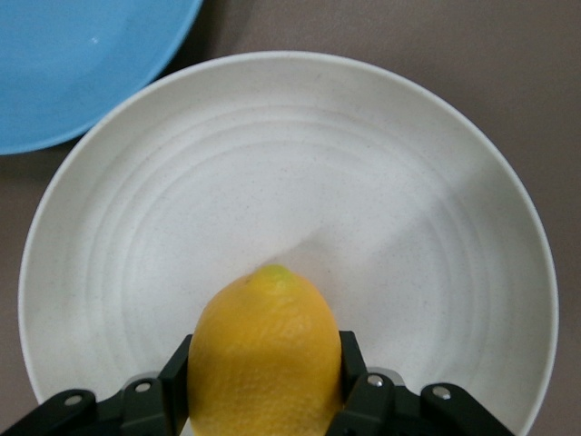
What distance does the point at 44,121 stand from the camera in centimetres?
14.3

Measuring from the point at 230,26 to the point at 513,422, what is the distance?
0.215 m

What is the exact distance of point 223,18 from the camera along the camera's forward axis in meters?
0.156

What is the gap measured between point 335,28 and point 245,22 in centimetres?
4.0

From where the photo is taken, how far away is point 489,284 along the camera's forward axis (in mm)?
155

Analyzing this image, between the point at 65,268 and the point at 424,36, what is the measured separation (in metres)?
0.188

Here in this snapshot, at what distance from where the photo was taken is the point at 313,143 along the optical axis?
0.157m

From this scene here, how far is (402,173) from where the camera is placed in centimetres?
15.6

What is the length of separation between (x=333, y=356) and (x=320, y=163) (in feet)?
0.268

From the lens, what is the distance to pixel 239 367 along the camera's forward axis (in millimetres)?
115

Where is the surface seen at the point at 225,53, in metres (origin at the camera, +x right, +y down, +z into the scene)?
(-0.031, -0.075, 0.159)

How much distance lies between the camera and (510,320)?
0.152 m

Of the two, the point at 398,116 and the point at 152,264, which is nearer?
the point at 398,116

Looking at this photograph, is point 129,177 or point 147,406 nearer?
point 147,406

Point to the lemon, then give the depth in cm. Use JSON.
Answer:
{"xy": [265, 355], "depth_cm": 11.5}

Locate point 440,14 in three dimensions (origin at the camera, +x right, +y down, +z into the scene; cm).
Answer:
(6.6, -9.1, 15.4)

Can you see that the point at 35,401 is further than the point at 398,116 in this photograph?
Yes

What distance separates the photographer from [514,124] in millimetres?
161
